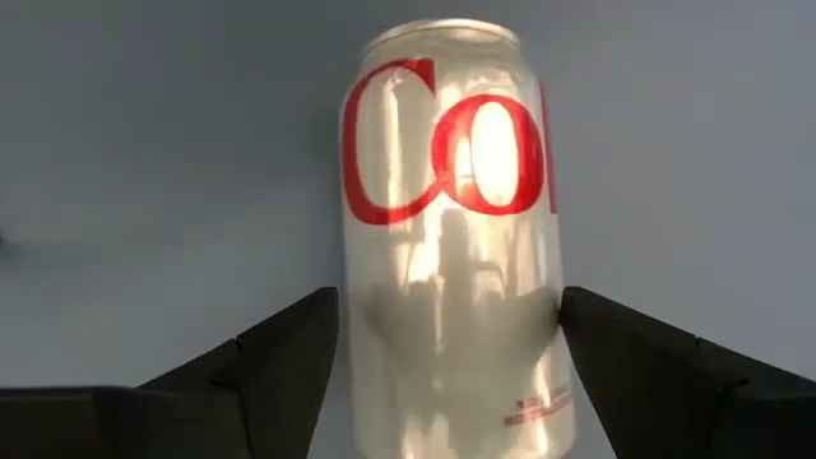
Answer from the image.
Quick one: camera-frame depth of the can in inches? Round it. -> 4
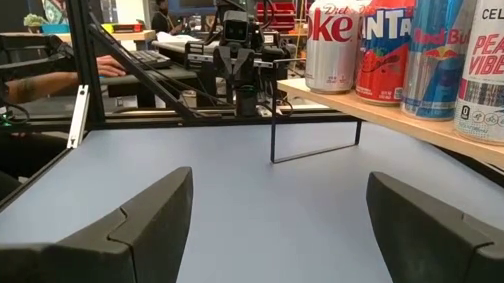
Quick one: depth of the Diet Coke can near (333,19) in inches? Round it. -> 16
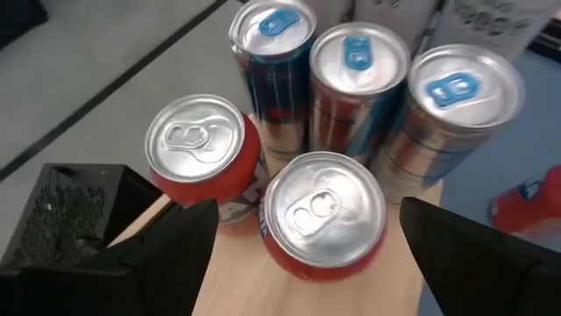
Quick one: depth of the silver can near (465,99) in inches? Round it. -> 5
